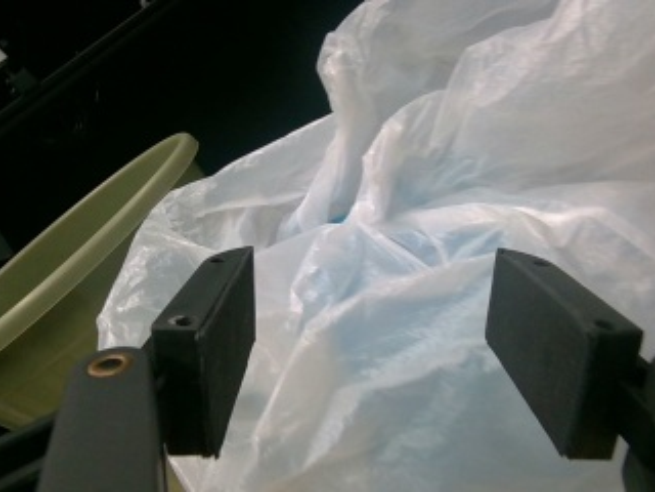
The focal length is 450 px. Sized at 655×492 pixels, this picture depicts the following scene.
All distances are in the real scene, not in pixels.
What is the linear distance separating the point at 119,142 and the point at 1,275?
0.79 meters

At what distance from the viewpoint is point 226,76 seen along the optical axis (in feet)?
3.77

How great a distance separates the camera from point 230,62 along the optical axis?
1.15 meters

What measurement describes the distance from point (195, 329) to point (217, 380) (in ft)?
0.04

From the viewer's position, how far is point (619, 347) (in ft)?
0.22

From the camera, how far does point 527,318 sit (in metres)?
0.09

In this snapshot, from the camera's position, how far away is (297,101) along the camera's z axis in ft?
4.16

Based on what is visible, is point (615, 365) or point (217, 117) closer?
point (615, 365)

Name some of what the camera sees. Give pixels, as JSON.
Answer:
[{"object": "bag", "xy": [469, 206]}]

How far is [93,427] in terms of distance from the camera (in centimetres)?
5.4

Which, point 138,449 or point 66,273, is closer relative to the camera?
point 138,449

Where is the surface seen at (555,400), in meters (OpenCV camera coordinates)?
(0.040, 0.027, 0.078)

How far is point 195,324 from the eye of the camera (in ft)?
0.22

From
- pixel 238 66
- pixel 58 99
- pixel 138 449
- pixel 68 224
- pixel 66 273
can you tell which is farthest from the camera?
pixel 238 66

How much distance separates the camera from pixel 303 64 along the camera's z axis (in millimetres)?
1258

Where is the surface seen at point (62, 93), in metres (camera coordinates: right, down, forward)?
(-0.559, -0.322, 0.934)

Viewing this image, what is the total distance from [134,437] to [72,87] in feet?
3.61

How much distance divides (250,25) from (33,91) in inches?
21.17
